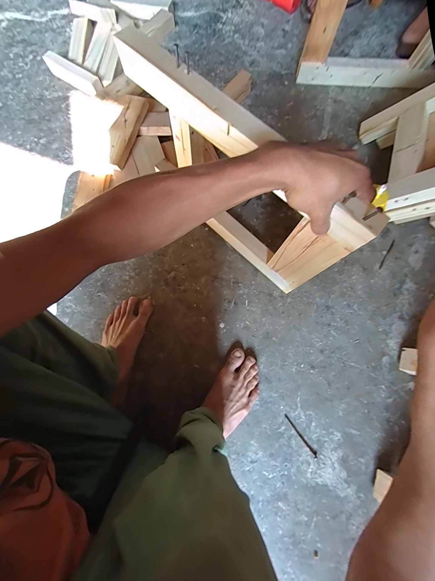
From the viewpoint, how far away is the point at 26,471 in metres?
0.21

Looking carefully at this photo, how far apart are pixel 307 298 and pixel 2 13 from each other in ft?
4.81

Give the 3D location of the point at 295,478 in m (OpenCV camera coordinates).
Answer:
(0.156, 0.377, 0.470)

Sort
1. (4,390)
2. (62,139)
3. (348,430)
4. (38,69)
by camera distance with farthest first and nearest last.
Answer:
(38,69), (62,139), (348,430), (4,390)

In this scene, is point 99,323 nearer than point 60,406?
No

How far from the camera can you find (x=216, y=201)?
0.829 feet

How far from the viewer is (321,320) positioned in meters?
0.55

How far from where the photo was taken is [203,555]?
0.398ft

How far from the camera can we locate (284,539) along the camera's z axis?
1.467 ft

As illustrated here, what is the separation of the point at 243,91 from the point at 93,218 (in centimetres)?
69.9

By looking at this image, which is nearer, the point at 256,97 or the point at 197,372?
the point at 197,372

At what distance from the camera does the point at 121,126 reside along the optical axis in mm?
619

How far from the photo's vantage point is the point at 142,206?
9.58 inches

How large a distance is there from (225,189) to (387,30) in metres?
1.14

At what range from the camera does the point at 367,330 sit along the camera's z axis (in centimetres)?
54.0

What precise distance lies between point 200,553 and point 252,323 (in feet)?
1.44

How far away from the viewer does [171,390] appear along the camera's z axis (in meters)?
0.51

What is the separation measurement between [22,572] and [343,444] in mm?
522

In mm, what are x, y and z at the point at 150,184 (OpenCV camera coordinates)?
(-69, -110, 242)

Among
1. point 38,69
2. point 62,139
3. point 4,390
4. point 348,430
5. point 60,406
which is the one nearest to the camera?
point 4,390

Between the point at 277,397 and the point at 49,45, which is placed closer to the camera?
the point at 277,397

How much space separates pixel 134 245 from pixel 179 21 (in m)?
1.04

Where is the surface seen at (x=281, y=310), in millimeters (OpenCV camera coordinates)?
(151, 48, 554)
